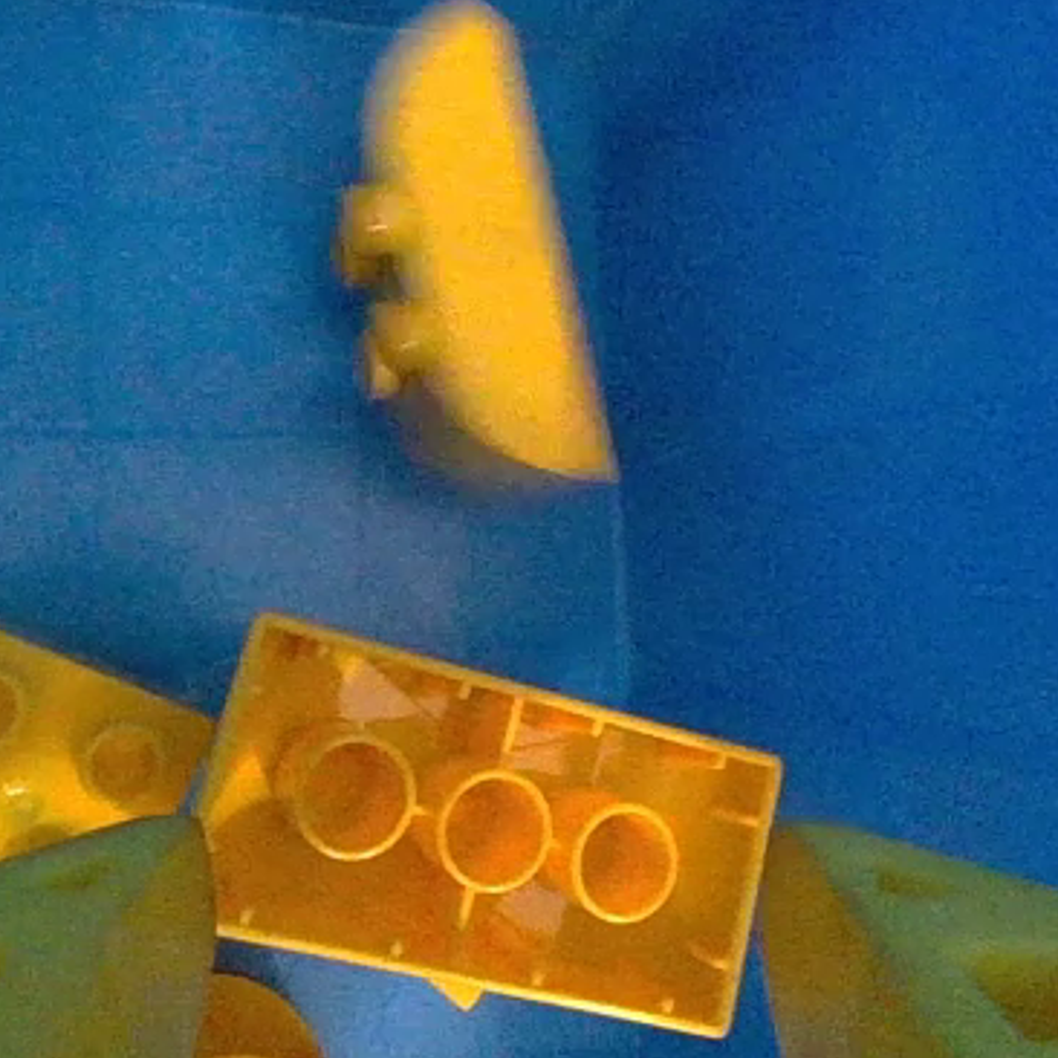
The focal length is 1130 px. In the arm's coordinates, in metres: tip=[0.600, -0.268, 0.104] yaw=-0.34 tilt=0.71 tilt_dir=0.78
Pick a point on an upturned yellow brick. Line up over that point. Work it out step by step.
Upturned yellow brick: at (498, 833)
Going straight down, the gripper lands at: (404, 834)
Offset right in the picture ~ 0.011 m
Offset up in the picture ~ 0.000 m
Picture right, in the arm's axes = (cos(yaw), sin(yaw)) = (cos(-0.34), sin(-0.34)) = (0.943, -0.333)
Picture up, in the arm's axes = (-sin(yaw), cos(yaw)) = (0.333, 0.943)
Move = offset right * picture right + offset up * picture up = 0.011 * (0.943, -0.333) + 0.000 * (0.333, 0.943) = (0.010, -0.004) m
Goal = tip + move = (0.600, -0.268) + (0.010, -0.004) = (0.610, -0.272) m
Distance to move = sqrt(0.010**2 + (-0.004)**2) = 0.011 m
Lined up before moving (within 0.02 m)? 0.011 < 0.02, so yes
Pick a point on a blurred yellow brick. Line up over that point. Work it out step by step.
Blurred yellow brick: at (469, 252)
Going straight down, the gripper lands at: (404, 834)
Offset right in the picture ~ 0.016 m
Offset up in the picture ~ 0.072 m
Picture right, in the arm's axes = (cos(yaw), sin(yaw)) = (cos(-0.34), sin(-0.34)) = (0.943, -0.333)
Picture up, in the arm's axes = (-sin(yaw), cos(yaw)) = (0.333, 0.943)
Move = offset right * picture right + offset up * picture up = 0.016 * (0.943, -0.333) + 0.072 * (0.333, 0.943) = (0.039, 0.063) m
Goal = tip + move = (0.600, -0.268) + (0.039, 0.063) = (0.639, -0.205) m
Distance to move = sqrt(0.039**2 + 0.063**2) = 0.074 m
Lined up before moving (within 0.02 m)? 0.074 >= 0.02, so no
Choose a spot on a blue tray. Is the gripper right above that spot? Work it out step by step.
Blue tray: at (992, 206)
Going straight down, the gripper lands at: (404, 834)
Offset right in the picture ~ 0.048 m
Offset up in the picture ~ 0.062 m
Picture right, in the arm's axes = (cos(yaw), sin(yaw)) = (cos(-0.34), sin(-0.34)) = (0.943, -0.333)
Picture up, in the arm's axes = (-sin(yaw), cos(yaw)) = (0.333, 0.943)
Move = offset right * picture right + offset up * picture up = 0.048 * (0.943, -0.333) + 0.062 * (0.333, 0.943) = (0.066, 0.042) m
Goal = tip + move = (0.600, -0.268) + (0.066, 0.042) = (0.666, -0.226) m
Distance to move = sqrt(0.066**2 + 0.042**2) = 0.078 m
Lined up (within 0.02 m)? 0.078 >= 0.02, so no
